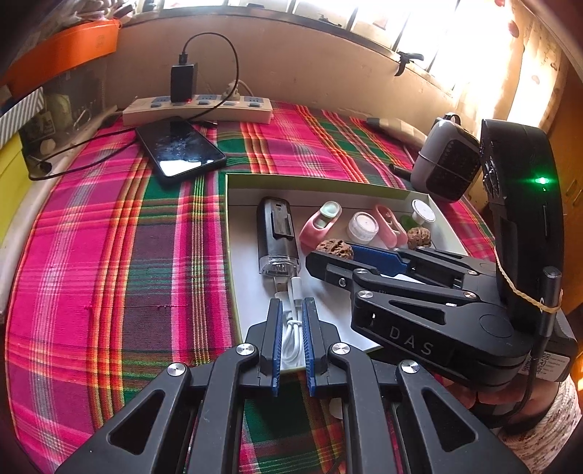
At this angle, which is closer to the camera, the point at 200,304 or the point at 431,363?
the point at 431,363

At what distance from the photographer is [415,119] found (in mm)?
524

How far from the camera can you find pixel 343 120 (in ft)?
1.445

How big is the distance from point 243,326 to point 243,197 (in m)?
0.108

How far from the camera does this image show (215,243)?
0.553 ft

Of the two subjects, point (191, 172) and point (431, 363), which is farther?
point (191, 172)

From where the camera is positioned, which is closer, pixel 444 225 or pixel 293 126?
pixel 444 225

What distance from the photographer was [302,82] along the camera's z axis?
0.413m

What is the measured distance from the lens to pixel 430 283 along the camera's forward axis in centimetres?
13.3

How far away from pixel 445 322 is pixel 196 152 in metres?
0.262

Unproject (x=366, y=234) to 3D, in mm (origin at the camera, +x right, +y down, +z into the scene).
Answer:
(67, -12, 193)

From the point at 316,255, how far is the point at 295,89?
0.459 m

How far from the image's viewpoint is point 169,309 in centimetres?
12.9

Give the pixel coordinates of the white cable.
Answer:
[291, 330]

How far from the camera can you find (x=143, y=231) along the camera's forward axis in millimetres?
157

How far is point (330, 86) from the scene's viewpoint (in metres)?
0.431

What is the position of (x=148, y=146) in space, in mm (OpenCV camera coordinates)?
(-171, -122, 210)

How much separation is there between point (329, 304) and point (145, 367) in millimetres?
135
